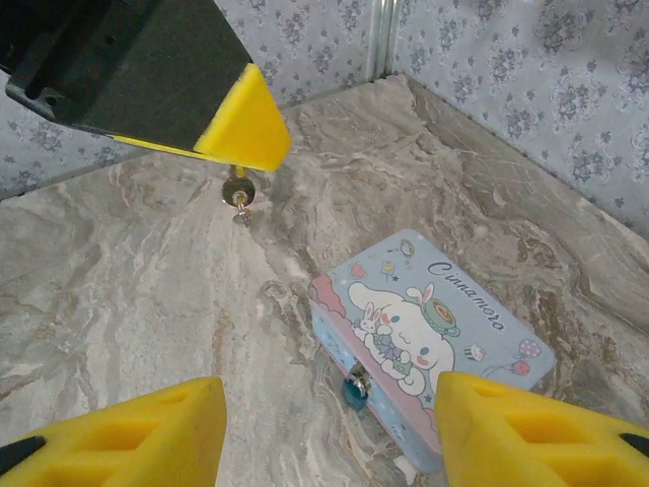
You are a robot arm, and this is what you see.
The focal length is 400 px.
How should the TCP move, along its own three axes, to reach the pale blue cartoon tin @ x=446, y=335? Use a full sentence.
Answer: Go 3.8 in to the right, 5.1 in down and 7.4 in forward.
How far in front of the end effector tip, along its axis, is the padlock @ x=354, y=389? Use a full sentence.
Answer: Counting only the direction the gripper points, the padlock @ x=354, y=389 is ahead of the jaw tips by 7.2 in.
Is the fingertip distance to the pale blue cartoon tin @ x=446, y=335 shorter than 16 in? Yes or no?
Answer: yes
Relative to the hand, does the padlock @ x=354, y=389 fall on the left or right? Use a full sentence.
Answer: Relative to the gripper, the padlock @ x=354, y=389 is on the right.
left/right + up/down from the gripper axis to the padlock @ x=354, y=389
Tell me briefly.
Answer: It's 0.9 in to the right and 7.3 in down.
